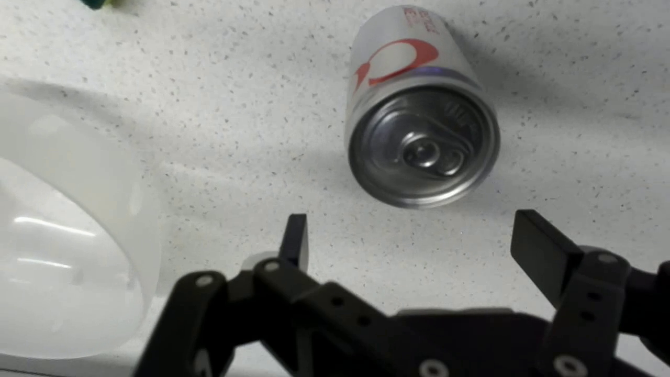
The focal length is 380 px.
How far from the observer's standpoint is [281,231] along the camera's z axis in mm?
311

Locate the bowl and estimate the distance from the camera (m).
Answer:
(113, 162), 0.220 m

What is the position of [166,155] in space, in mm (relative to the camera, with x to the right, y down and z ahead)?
(-122, -20, 270)

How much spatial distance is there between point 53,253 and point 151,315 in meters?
0.119

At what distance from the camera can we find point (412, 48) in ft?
0.478

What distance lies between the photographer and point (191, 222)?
1.014 ft

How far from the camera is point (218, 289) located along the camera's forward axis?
10.3 centimetres

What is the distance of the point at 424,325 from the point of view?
3.62 inches

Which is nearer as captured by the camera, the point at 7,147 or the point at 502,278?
the point at 7,147

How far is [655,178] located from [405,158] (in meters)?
0.229

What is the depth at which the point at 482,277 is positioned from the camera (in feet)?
1.095

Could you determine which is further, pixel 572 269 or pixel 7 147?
pixel 7 147

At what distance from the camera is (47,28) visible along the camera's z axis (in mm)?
220

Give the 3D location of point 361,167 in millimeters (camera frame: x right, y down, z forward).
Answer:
(9, -6, 143)

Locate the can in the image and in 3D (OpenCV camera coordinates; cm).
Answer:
(402,62), at (2.3, -4.3, 13.7)

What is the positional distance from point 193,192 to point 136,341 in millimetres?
246

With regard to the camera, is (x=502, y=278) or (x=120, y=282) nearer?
(x=120, y=282)

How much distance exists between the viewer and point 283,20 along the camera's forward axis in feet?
0.693

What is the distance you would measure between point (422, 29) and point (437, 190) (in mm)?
72
